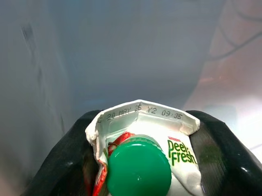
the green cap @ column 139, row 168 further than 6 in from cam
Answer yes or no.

no

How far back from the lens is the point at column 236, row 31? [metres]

0.306 m

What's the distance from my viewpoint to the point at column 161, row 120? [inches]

3.2 in

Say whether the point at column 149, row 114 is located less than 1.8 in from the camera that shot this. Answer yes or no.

no

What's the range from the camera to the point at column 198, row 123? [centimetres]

7.8 cm

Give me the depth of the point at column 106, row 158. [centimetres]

6.7 cm

